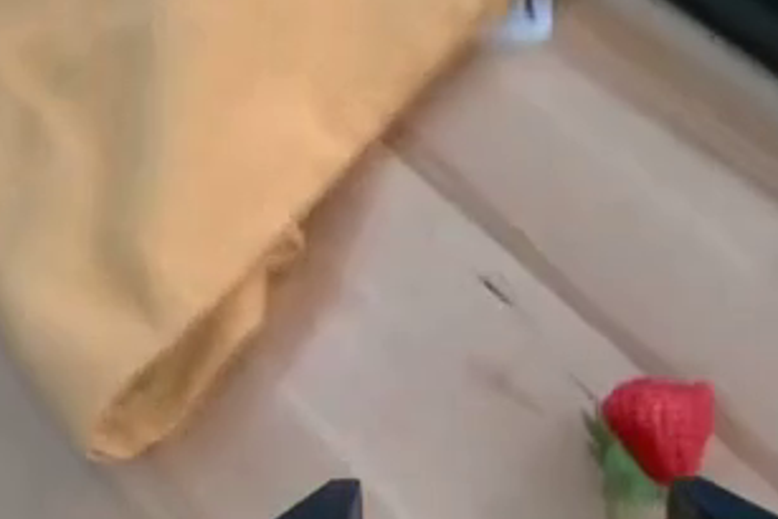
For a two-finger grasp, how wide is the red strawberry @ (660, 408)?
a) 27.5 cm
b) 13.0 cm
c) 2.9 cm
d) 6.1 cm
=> c) 2.9 cm
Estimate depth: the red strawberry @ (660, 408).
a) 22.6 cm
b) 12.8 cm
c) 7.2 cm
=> a) 22.6 cm
